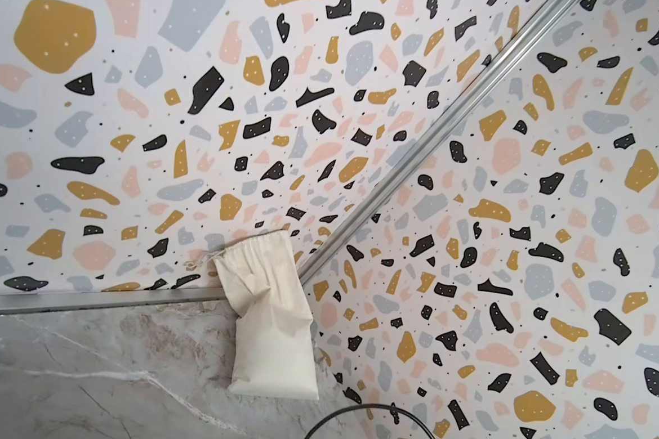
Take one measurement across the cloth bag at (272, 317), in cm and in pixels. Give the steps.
Real size ≈ 13.8 cm
Endpoints: (237, 322), (312, 313)
Size in the image = √((312 - 237)² + (322 - 313)²) = 76 px
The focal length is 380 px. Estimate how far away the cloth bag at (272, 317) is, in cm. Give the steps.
Depth = focal length × real size / size in the image = 380 × 13.8 / 76 = 69.0 cm
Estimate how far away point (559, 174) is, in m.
0.67
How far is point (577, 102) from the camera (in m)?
0.66
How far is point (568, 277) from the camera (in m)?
0.67
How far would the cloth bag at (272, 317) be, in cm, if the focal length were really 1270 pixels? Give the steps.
Depth = focal length × real size / size in the image = 1270 × 13.8 / 76 = 230.6 cm
